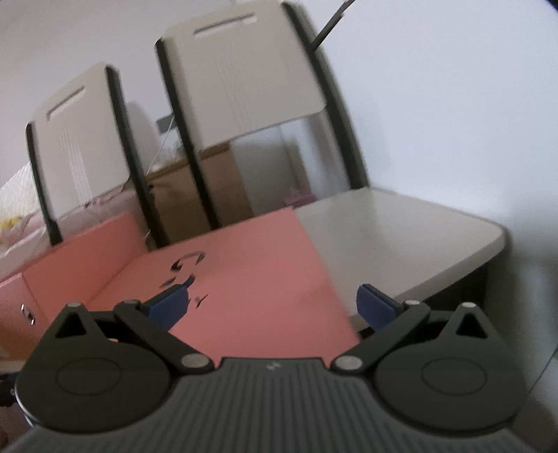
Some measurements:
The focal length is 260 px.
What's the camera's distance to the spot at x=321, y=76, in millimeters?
490 millimeters

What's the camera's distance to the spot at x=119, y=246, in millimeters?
411 millimeters

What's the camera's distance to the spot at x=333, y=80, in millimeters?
493 millimeters

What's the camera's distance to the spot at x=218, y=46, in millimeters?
468 millimeters

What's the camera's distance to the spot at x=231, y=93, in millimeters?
491 millimeters

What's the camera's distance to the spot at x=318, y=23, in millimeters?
436 millimeters

